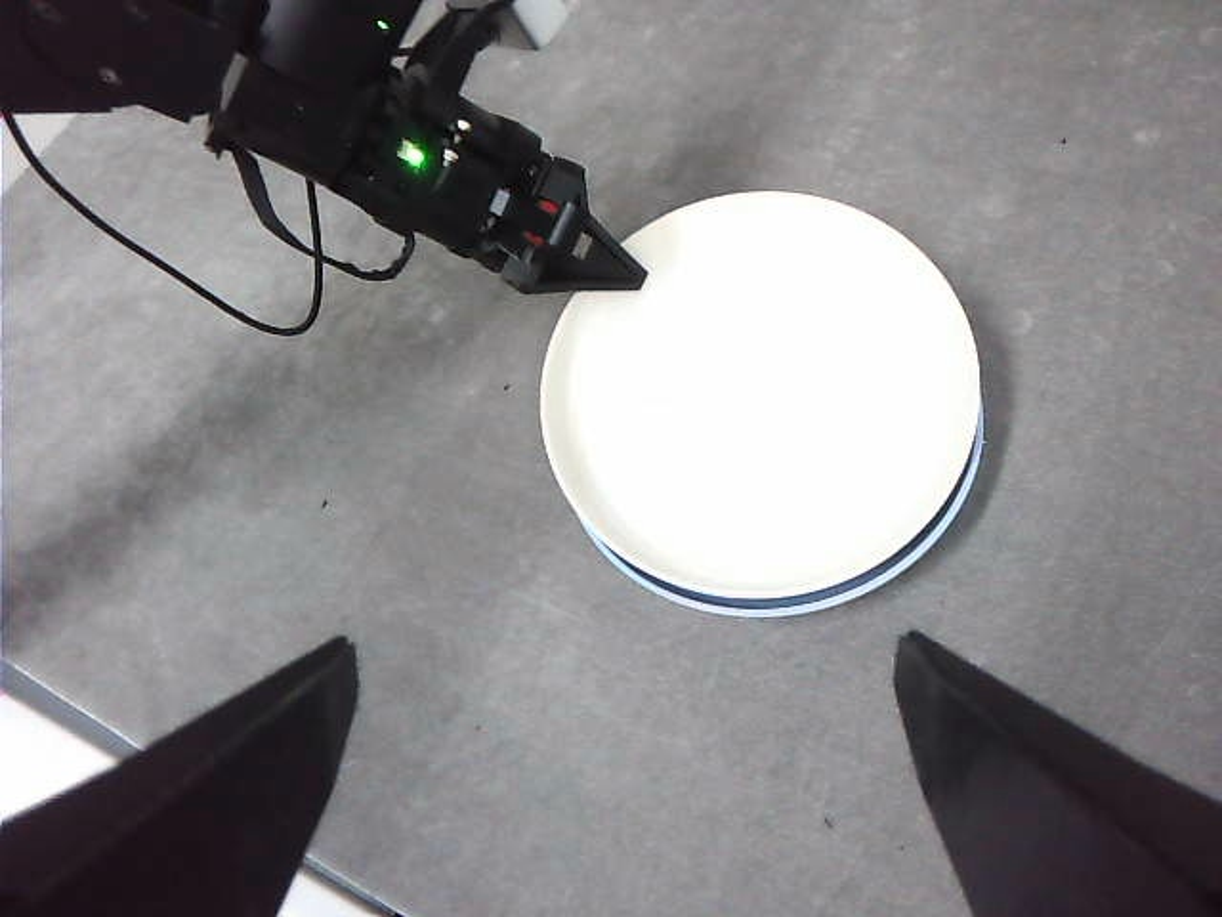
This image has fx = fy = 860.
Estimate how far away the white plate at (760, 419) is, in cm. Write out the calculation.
Physical span ~ 20.8 cm
Edge pixels: (541, 397), (978, 397)
Apparent span = 978 - 541 = 437 px
Distance from the camera = focal length * physical span / apparent span = 860 * 20.8 / 437 = 40.9 cm
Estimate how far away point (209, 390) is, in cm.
55.3
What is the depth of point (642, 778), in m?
0.371
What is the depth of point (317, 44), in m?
0.322
